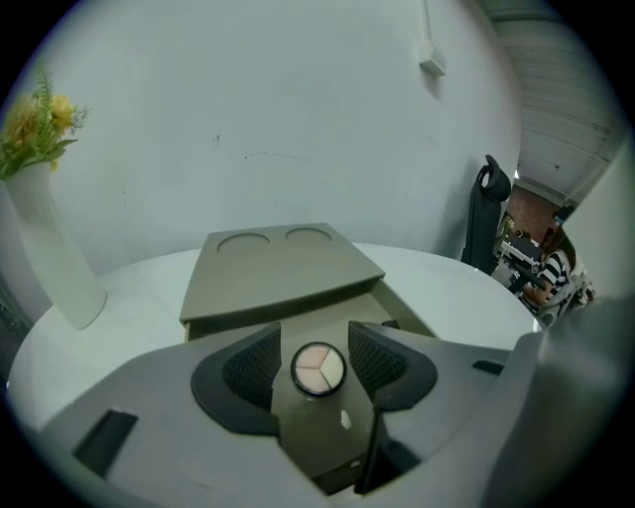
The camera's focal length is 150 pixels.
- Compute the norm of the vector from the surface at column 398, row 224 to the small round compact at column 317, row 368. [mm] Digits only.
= 488
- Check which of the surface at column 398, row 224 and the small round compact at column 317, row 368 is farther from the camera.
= surface at column 398, row 224
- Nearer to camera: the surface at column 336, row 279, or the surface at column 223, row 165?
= surface at column 336, row 279
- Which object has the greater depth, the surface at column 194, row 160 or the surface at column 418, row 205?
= surface at column 418, row 205
